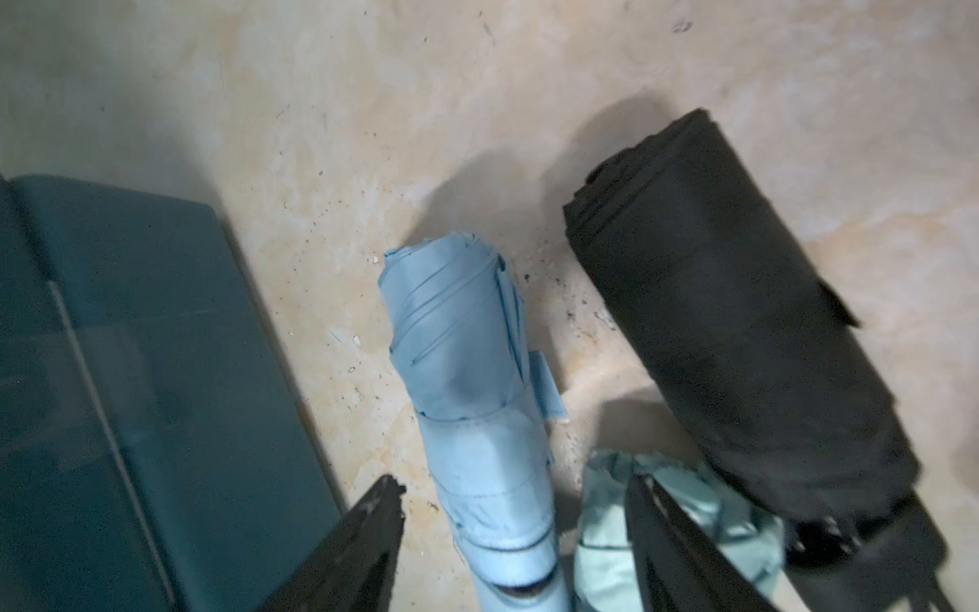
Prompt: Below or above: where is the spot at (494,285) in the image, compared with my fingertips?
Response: Above.

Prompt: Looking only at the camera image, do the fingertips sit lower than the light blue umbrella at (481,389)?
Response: Yes.

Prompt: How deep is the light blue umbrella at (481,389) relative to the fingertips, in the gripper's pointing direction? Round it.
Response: 0.03 meters.

